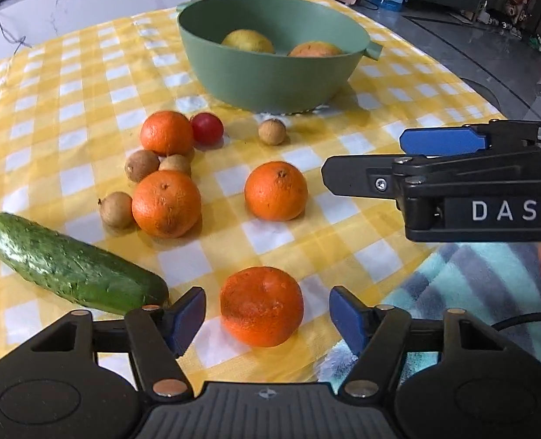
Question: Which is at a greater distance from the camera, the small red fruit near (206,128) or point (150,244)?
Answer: The small red fruit near (206,128).

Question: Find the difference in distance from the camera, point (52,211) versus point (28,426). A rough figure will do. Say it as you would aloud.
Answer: Eighteen centimetres.

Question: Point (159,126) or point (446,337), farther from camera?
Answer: Point (159,126).

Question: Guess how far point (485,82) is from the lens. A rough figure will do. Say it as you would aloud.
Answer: One hundred forty-nine centimetres.

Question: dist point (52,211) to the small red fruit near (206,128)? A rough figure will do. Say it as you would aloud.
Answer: Fifteen centimetres.

